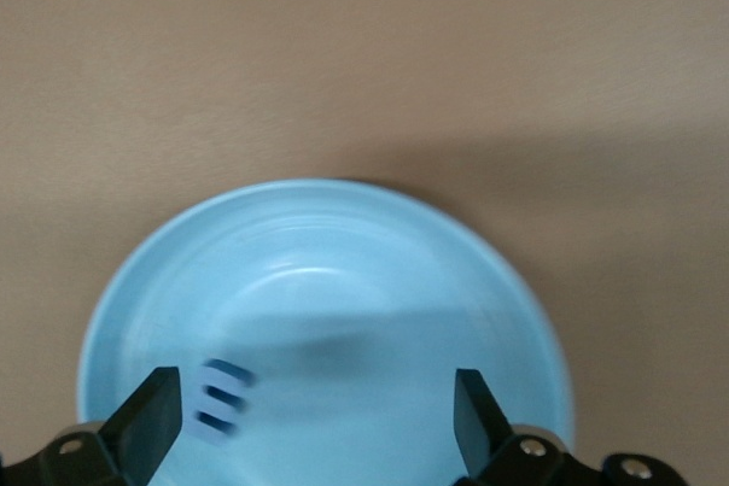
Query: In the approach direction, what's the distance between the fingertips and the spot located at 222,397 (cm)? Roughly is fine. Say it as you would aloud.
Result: Four centimetres.
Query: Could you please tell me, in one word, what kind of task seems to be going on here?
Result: Manipulation
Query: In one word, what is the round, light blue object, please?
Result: Plate
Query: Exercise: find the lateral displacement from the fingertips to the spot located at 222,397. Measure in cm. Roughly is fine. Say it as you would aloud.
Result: Four centimetres left.
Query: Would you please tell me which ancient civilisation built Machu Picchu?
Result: Machu Picchu was built by the Inca civilisation.
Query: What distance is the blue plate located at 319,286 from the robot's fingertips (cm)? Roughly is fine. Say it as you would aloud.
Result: Five centimetres.
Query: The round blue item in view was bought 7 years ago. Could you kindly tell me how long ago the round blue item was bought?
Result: The round blue item was bought 7 years ago.
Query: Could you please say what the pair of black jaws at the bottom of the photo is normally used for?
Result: They are normally used to grip and hold objects.
